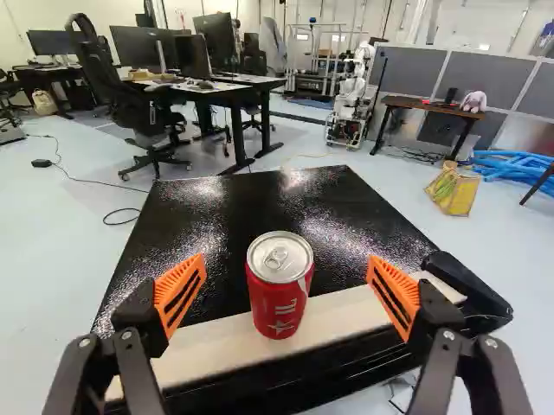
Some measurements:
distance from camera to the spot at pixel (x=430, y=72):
2.52 m
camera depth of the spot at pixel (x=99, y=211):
1.58 m
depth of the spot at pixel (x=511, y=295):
1.18 m
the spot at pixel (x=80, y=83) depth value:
3.75 m
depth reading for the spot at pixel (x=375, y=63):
2.71 m
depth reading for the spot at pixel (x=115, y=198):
1.73 m
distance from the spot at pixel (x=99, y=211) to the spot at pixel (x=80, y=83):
4.08 m
